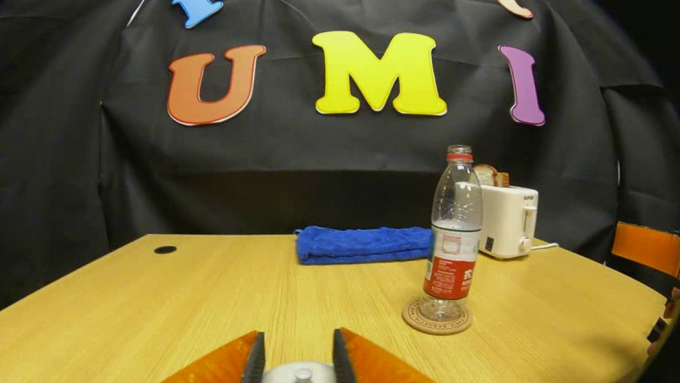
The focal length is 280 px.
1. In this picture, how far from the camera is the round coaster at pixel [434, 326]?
0.252 meters
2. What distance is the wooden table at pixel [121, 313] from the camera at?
0.221 meters
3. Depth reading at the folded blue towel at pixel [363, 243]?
0.517 meters
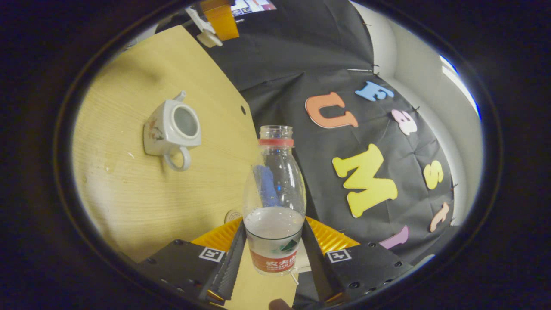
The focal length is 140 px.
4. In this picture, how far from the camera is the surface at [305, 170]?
0.649 meters
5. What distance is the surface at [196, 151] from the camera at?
0.242 meters
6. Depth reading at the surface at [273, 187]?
0.098 meters
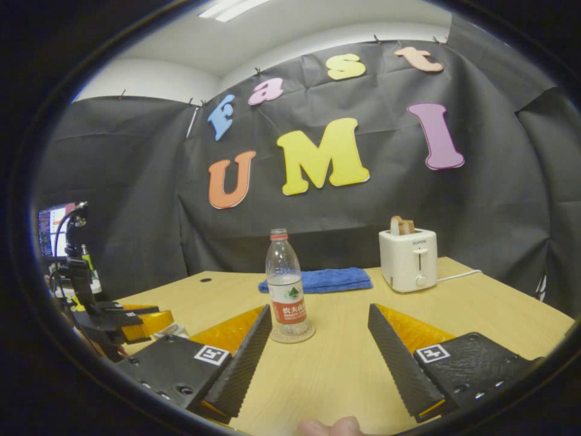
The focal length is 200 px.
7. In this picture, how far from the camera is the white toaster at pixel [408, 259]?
0.372 meters
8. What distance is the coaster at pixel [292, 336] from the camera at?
0.296 meters
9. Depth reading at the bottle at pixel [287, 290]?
0.309 meters
